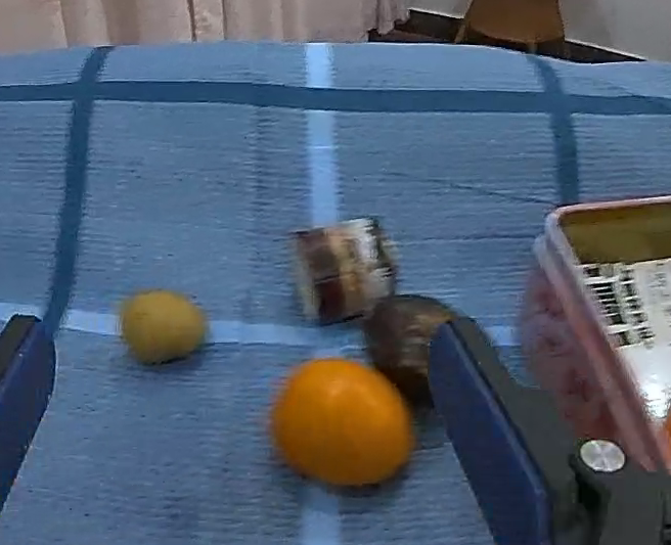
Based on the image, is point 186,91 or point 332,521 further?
point 186,91

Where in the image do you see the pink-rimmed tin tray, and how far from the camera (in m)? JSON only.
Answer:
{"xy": [599, 348], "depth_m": 0.164}

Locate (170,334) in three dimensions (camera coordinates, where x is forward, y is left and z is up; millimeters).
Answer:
(203, 54, -21)

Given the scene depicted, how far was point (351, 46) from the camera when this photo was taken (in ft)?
0.89

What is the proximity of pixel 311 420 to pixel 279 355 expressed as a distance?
5.2cm

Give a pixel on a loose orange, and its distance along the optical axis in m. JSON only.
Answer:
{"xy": [343, 435], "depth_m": 0.166}

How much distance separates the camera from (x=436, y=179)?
0.824 feet

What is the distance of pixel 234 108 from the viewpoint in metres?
0.25

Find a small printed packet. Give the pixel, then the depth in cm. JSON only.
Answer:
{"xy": [343, 273], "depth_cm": 21.1}

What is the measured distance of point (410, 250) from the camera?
24.6 cm

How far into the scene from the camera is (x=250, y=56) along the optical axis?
0.863 ft

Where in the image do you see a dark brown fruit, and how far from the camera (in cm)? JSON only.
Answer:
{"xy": [409, 339], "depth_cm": 18.6}

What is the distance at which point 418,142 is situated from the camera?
0.25 m

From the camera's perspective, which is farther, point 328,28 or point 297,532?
point 328,28

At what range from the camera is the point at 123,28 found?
1.22 meters

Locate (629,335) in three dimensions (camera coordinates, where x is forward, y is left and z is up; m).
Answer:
(0.216, -0.109, -0.027)

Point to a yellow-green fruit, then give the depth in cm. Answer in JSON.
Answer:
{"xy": [165, 327], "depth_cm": 20.2}

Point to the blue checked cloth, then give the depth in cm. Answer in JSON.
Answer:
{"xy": [127, 538], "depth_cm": 16.0}

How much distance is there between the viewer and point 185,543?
0.530ft

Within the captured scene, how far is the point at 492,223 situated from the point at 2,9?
1040 millimetres

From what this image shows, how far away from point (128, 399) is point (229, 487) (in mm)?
48

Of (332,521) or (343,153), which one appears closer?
(332,521)

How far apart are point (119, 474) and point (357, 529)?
2.81 inches
